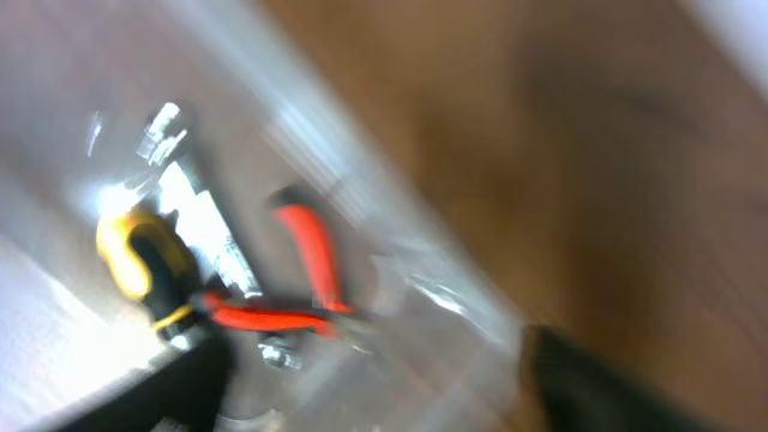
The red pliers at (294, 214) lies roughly sixteen centimetres from the fingertips.
